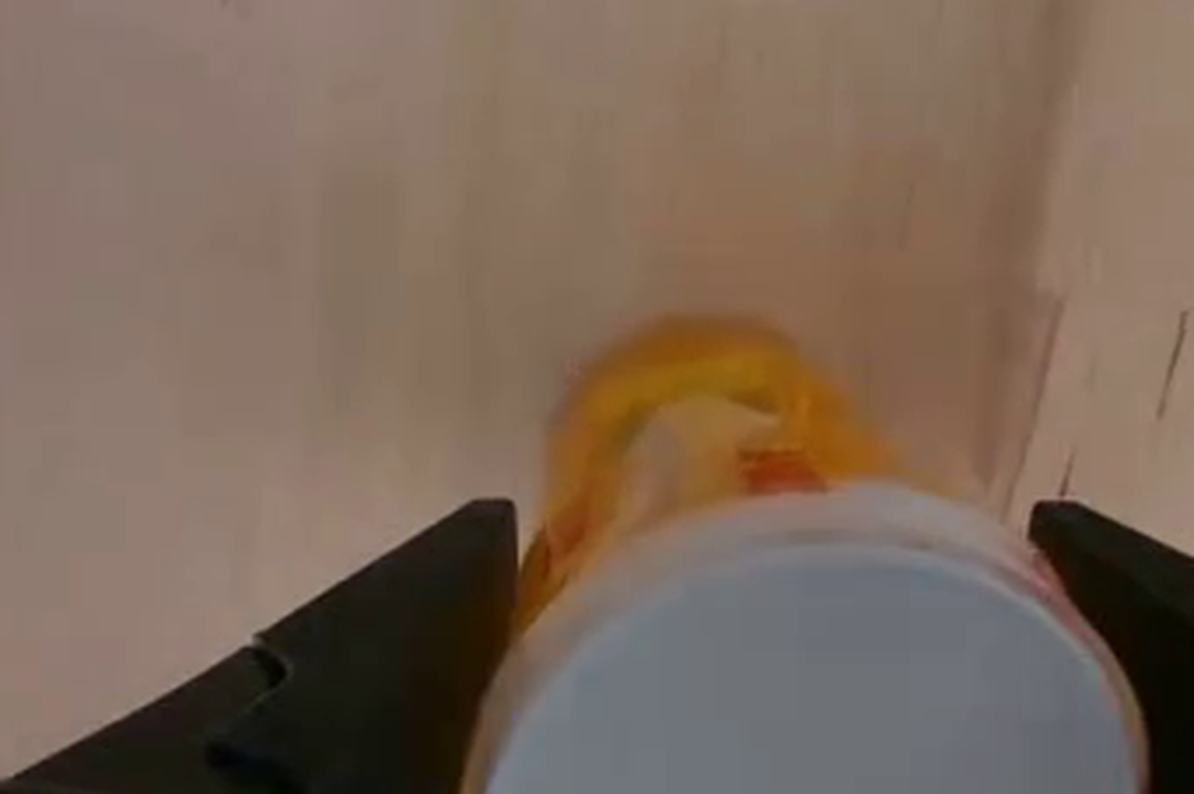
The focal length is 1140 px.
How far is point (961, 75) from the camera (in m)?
0.128
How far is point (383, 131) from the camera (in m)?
0.124
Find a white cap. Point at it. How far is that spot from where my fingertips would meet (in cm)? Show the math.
Where the fingertips would meet: pixel (790, 545), depth ≈ 10.9 cm
White cap: pixel (807, 764), depth ≈ 7.6 cm
Forward = object depth - fingertip depth = 7.6 - 10.9 = -3.3 cm
Right of the fingertips ≈ -0.2 cm
Down from the fingertips ≈ 0.9 cm
Distance = √(forward² + right² + down²) = √((-3.3)² + (-0.2)² + 0.9²) = 3.4 cm
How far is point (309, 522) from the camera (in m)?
0.136
